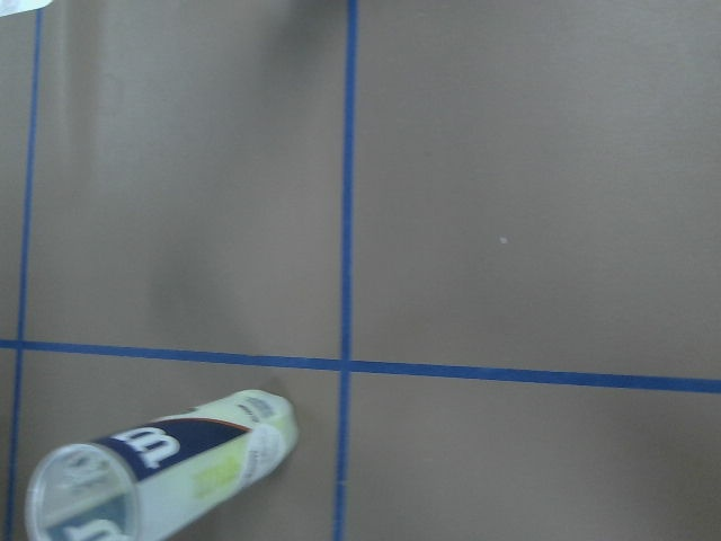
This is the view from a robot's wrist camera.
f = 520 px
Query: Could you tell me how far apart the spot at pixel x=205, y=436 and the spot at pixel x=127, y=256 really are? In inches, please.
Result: 10.5 inches
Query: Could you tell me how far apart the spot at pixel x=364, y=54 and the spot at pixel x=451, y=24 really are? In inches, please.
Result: 3.2 inches
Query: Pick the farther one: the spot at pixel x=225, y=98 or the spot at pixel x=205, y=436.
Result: the spot at pixel x=225, y=98
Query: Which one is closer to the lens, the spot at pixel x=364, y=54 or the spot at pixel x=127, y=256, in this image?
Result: the spot at pixel x=364, y=54
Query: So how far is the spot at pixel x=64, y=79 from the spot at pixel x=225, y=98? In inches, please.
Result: 8.7 inches
